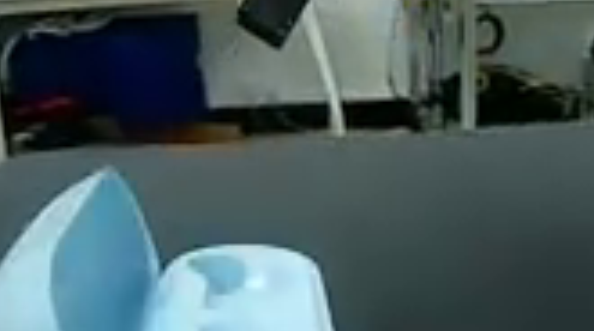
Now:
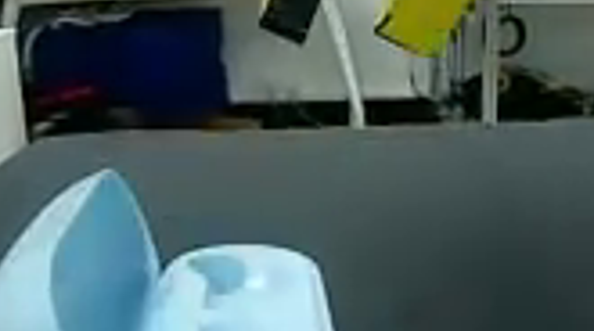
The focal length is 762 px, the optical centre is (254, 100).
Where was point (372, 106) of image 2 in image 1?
[351, 108]
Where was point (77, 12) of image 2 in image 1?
[53, 21]
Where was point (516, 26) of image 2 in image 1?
[494, 25]
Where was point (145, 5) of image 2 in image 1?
[121, 13]
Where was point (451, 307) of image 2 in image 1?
[427, 327]
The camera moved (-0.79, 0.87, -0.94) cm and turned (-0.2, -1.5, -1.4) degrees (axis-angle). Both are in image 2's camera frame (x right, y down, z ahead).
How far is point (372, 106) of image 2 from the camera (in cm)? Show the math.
Match in image 1: (351, 108)
Lens distortion: small
Without the rotation = (351, 108) rotated by (0.2, 1.5, 1.4) degrees = (371, 108)
Disparity in y = 108 − 106 = 2 px, too small to triangulate
Depth ≈ 321.2 cm
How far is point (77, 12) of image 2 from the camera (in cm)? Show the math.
Match in image 1: (53, 21)
Lens distortion: small
Without the rotation = (53, 21) rotated by (0.2, 1.5, 1.4) degrees = (76, 14)
Disparity in y = 14 − 12 = 2 px, too small to triangulate
Depth ≈ 285.0 cm
